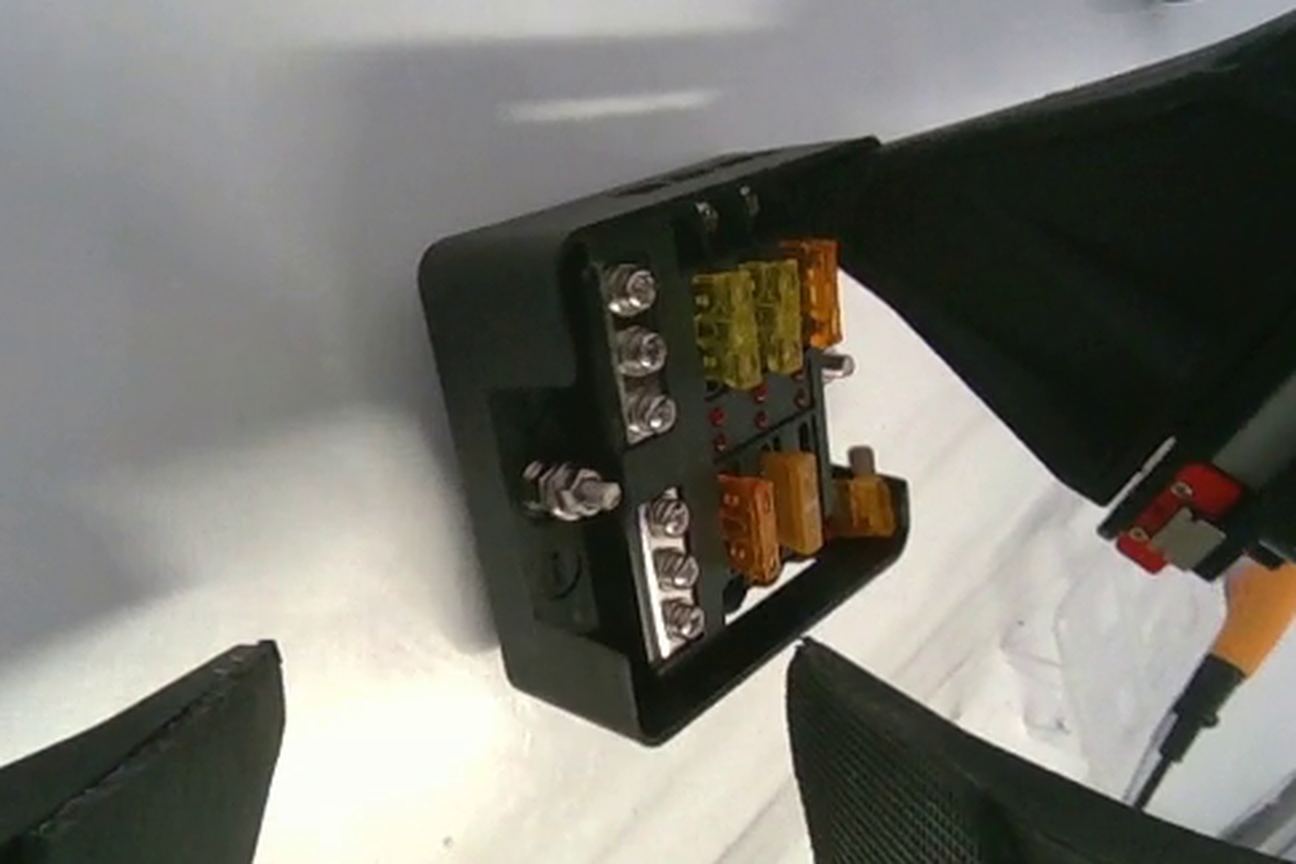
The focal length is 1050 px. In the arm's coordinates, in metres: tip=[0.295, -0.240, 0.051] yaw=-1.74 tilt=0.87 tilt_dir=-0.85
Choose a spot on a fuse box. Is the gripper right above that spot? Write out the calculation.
Fuse box: at (681, 446)
Going straight down, the gripper lands at: (353, 587)
Error right in the image ≈ 0.042 m
Error up in the image ≈ 0.025 m
Image right, in the arm's axes = (cos(yaw), sin(yaw)) = (cos(-1.74), sin(-1.74)) = (-0.168, -0.986)
Image up, in the arm's axes = (-sin(yaw), cos(yaw)) = (0.986, -0.168)
Move = error right * image right + error up * image up = 0.042 * (-0.168, -0.986) + 0.025 * (0.986, -0.168) = (0.018, -0.046) m
Goal = tip + move = (0.295, -0.240) + (0.018, -0.046) = (0.313, -0.286) m
Length of the move = sqrt(0.018^2 + (-0.046)^2) = 0.049 m
Lined up (within 0.02 m)? 0.049 >= 0.02, so no
